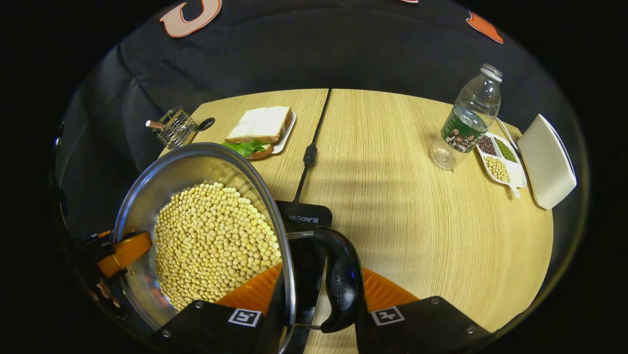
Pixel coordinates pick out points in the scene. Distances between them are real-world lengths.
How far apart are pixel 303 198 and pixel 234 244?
0.413ft

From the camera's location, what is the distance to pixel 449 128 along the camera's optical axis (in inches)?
7.83

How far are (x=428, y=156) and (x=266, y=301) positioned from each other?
13.00 inches

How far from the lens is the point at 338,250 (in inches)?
4.34

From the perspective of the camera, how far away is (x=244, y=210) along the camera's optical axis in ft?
0.570

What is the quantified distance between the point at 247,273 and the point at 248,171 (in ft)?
0.352

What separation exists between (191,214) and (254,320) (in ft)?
0.572

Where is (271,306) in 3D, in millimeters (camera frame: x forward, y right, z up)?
(73, -23, -79)

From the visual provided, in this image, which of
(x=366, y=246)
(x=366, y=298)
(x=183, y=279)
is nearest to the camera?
(x=366, y=298)

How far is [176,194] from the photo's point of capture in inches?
7.47

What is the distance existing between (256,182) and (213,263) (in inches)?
4.61

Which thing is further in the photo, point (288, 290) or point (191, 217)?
point (191, 217)

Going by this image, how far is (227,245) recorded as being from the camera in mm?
155

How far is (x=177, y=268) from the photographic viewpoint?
0.461ft

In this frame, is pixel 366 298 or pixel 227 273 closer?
pixel 366 298

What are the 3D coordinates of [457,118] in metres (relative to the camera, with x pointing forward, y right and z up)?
(0.173, 0.191, 0.093)

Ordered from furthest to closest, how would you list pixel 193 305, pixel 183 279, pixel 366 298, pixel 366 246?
pixel 366 246 → pixel 183 279 → pixel 366 298 → pixel 193 305

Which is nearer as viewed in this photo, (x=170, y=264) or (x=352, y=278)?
(x=352, y=278)

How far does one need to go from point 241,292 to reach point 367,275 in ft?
0.283

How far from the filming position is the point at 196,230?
16.8cm

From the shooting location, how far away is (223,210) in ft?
0.581

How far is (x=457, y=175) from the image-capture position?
0.809 ft

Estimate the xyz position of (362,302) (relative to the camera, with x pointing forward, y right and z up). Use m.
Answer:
(0.076, 0.028, -0.080)
